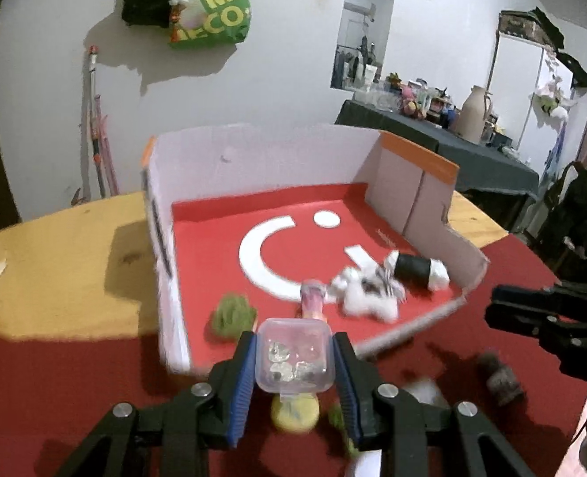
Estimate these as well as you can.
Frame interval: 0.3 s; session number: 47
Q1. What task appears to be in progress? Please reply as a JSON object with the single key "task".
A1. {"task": "handling small objects in and around an open container"}

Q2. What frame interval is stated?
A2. The stated frame interval is 0.3 s.

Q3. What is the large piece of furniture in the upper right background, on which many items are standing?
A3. A table with a dark covering

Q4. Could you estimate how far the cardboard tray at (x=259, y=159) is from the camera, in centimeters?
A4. 29.6

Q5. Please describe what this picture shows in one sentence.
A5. A dark gripper with a round, clear piece at its centre faces an open container with a red interior and several small objects in and around it, with a cluttered dark table in the background.

